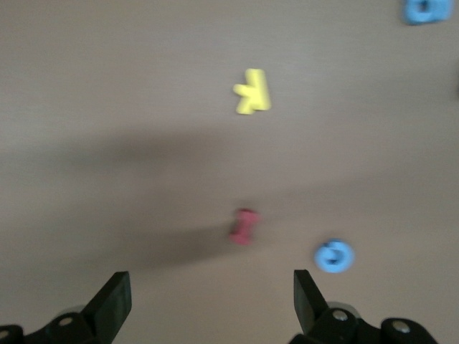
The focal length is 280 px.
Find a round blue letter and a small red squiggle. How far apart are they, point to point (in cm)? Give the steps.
Round blue letter: pixel (334, 256), depth ≈ 26.8 cm
Small red squiggle: pixel (244, 226), depth ≈ 25.6 cm
Gap across the image ≈ 9.4 cm
Depth gap = 26.8 - 25.6 = 1.2 cm
Total distance = √(gap across the image² + depth gap²) = √(9.4² + 1.2²) = 9.5 cm
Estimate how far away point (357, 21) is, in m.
0.23
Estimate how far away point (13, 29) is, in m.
0.21
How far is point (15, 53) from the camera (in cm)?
21.3
